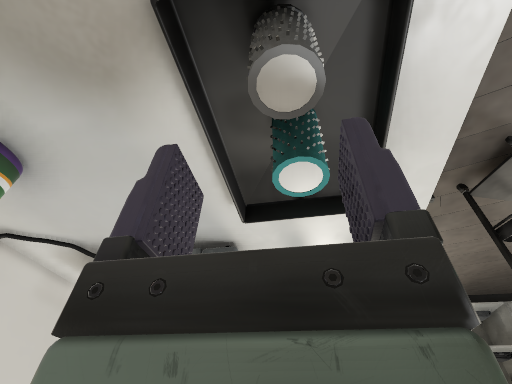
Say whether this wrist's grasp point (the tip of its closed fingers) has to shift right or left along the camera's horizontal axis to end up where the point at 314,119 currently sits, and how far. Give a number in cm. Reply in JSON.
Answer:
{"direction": "right", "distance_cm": 3.7}

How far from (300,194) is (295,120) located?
0.165 ft

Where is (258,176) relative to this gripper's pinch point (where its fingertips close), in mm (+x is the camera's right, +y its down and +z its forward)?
(-1, -1, 125)

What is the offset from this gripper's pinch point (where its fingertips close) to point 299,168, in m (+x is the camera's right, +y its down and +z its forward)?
(0.023, 0.000, 0.031)

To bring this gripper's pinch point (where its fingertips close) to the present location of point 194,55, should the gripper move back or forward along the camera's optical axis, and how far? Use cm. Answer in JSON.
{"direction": "forward", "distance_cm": 4.4}

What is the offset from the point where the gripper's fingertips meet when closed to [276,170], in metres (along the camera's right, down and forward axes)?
(0.009, 0.001, 0.032)

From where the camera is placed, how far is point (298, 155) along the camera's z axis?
0.154 metres

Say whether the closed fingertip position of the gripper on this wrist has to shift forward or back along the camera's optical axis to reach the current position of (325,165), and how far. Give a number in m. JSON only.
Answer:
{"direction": "forward", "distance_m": 0.028}

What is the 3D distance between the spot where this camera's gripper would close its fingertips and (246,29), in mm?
91

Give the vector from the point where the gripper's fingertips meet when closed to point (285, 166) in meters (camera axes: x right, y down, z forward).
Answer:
(0.015, -0.001, 0.029)

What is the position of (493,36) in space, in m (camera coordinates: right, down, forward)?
(0.146, -0.096, 0.164)

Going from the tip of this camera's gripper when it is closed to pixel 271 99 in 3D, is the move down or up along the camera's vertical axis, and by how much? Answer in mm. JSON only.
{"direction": "up", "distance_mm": 30}

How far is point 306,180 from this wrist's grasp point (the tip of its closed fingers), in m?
0.049

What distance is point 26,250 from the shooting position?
0.386m

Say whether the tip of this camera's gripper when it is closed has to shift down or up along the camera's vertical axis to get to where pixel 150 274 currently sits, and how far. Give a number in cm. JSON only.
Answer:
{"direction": "down", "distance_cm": 3.6}

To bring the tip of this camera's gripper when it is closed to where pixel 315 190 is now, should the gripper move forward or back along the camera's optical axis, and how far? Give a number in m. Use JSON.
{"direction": "forward", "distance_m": 0.044}

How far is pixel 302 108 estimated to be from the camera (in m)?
0.131

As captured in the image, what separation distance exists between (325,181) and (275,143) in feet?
0.138

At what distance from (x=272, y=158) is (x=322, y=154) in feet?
0.109

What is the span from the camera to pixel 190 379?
0.170ft
